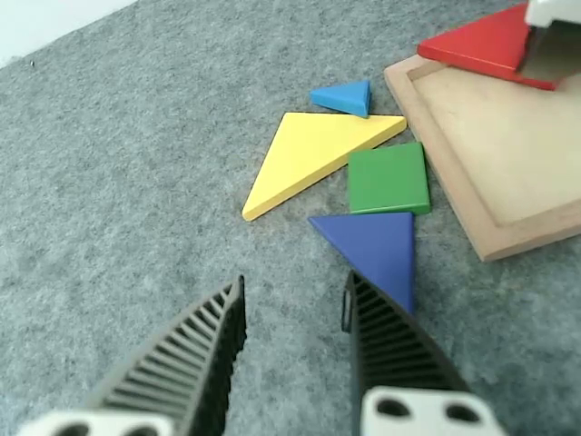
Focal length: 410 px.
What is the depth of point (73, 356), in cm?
20.2
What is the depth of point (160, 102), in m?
0.265
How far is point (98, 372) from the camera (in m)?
0.194
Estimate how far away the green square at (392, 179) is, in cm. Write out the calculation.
Physical size ≈ 3.3 cm
Endpoints: (348, 184), (426, 177)
Apparent size = √((426 − 348)² + (184 − 177)²) = 78 px
Distance = focal length × physical size / apparent size = 410 × 3.3 / 78 = 17.3 cm
